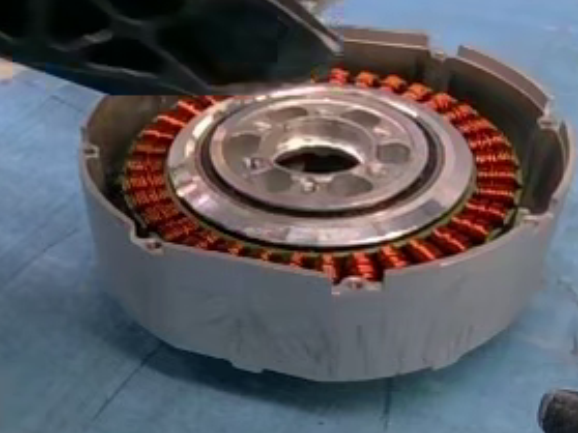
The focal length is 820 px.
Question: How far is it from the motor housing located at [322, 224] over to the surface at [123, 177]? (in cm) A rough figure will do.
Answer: 4

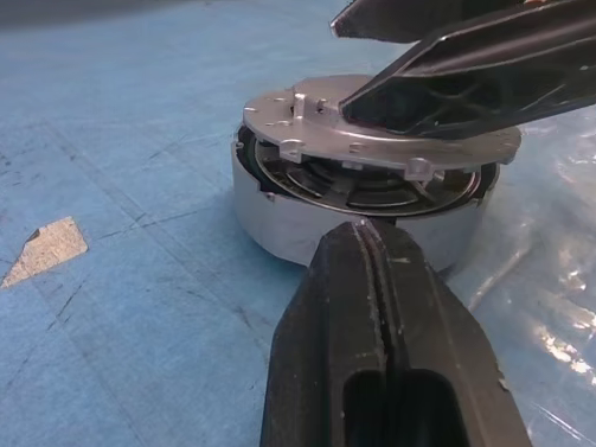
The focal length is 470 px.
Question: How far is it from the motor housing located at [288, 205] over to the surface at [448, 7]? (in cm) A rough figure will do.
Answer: 10

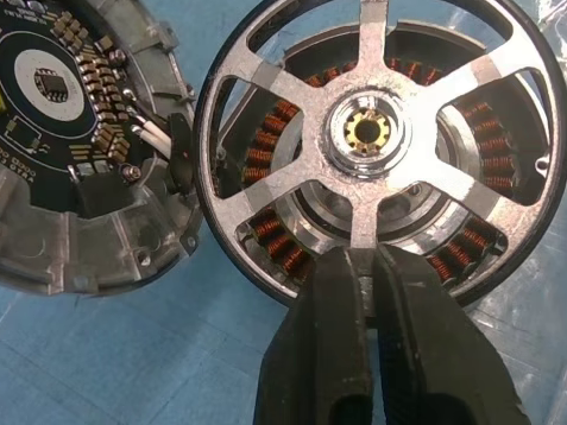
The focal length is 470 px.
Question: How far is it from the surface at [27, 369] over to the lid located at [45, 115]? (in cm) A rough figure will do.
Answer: 11

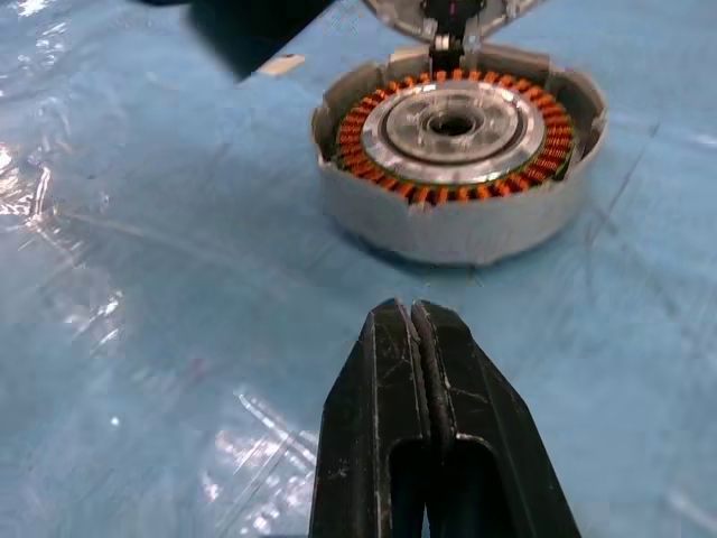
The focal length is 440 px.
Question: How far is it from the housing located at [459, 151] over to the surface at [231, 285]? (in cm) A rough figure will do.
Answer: 9

